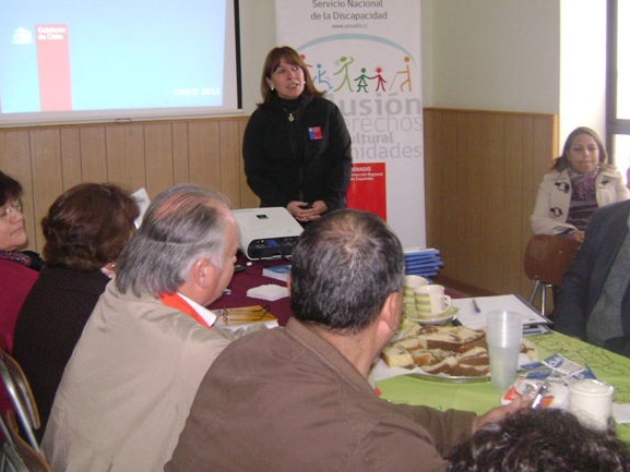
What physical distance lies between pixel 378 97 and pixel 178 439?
13.6ft

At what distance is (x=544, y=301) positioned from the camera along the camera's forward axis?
344 centimetres

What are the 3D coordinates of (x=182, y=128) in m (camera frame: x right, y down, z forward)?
(-0.88, -0.72, 5.23)

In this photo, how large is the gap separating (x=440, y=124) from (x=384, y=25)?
3.41ft

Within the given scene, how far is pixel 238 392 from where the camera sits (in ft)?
4.01

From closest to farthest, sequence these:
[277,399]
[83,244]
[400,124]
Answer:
[277,399], [83,244], [400,124]

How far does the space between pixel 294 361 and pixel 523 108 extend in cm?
429

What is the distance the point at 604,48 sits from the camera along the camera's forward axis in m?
4.78

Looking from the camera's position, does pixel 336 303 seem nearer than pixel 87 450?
Yes

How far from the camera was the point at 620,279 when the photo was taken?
2575mm

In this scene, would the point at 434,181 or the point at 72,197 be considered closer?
the point at 72,197

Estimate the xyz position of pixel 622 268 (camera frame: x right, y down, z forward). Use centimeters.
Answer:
(101, 11, 258)

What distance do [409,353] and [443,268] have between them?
4.34m

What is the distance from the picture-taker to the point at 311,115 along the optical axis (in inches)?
174

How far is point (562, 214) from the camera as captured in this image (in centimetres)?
442

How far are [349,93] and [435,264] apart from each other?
8.44ft

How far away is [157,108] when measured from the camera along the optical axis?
5123mm

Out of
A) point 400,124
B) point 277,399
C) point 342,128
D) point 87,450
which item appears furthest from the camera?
point 400,124

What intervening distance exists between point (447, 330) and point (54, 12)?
364 centimetres

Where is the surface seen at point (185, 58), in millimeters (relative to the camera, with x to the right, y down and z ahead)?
(-848, -1161, 5098)

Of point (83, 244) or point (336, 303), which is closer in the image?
point (336, 303)

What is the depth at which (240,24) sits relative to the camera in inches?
209

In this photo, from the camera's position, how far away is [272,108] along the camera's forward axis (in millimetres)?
4427
